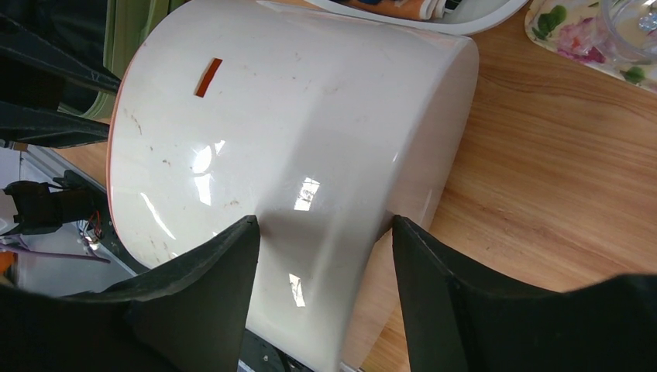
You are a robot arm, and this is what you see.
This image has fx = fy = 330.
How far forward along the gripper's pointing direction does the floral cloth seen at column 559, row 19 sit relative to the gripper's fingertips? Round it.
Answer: About 21 cm
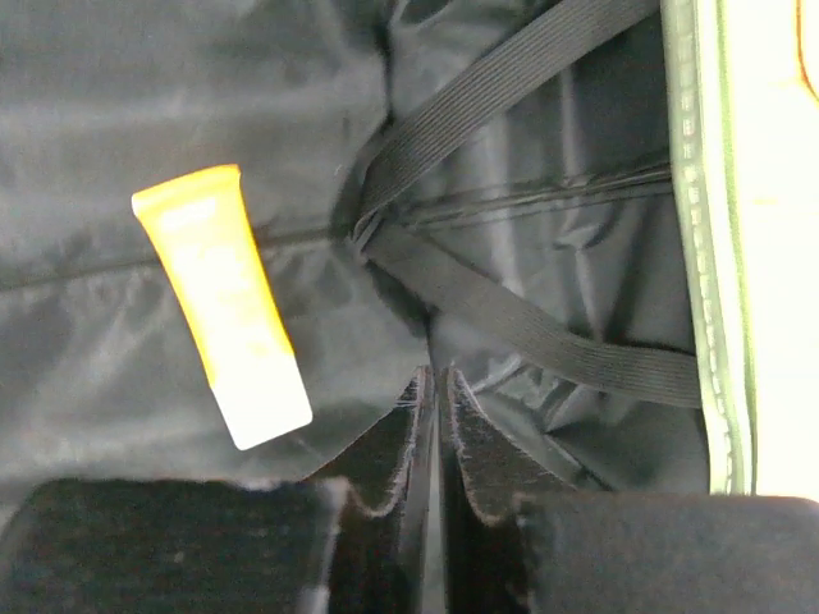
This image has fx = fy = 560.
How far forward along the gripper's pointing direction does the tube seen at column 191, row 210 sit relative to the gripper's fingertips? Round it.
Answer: About 9 cm
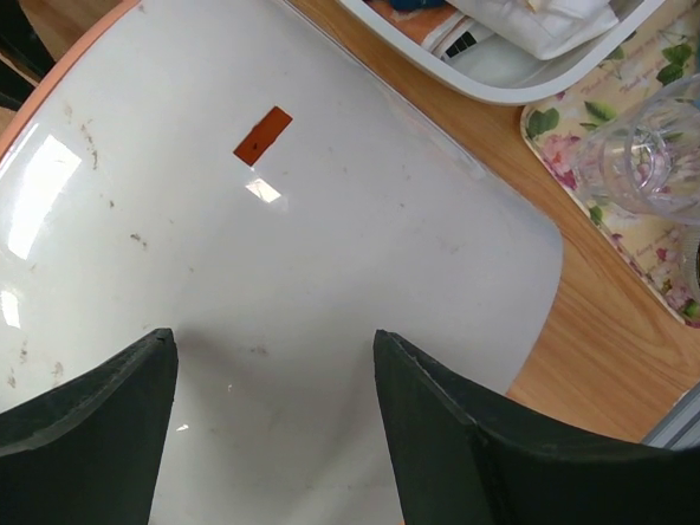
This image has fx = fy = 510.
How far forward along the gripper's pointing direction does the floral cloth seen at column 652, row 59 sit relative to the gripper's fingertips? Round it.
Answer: About 27 cm
